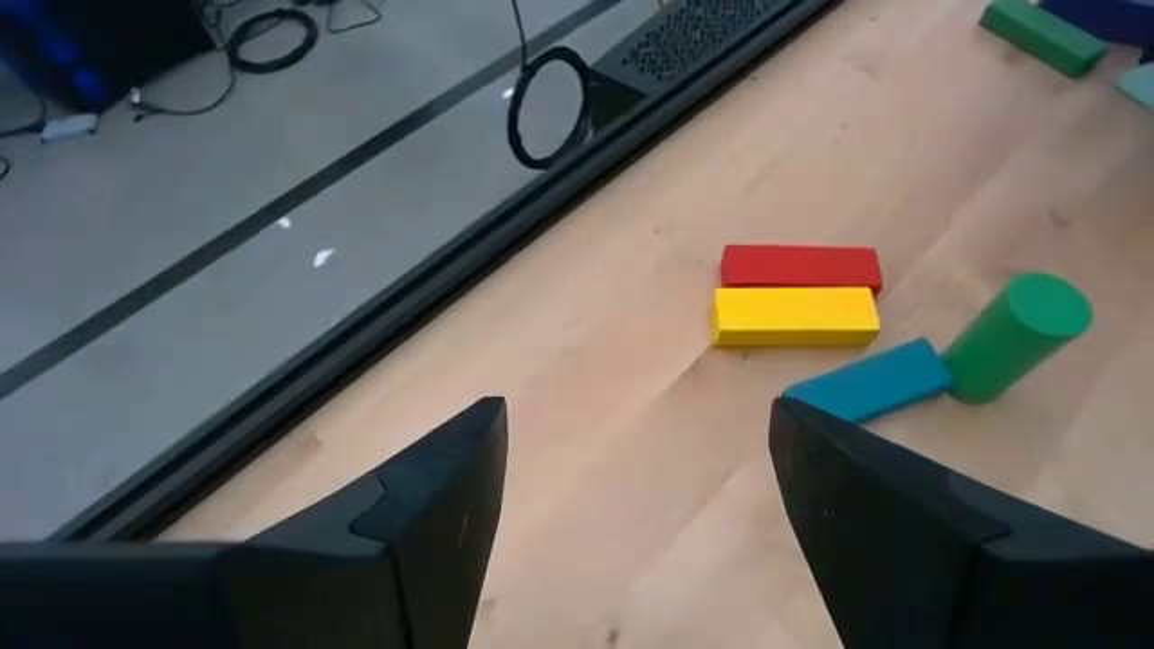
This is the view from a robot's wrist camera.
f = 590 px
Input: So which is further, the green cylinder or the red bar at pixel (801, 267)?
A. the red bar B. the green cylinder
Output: A
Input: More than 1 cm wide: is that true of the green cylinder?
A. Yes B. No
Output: A
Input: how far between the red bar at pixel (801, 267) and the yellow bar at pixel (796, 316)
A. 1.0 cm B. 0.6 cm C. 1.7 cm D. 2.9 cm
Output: D
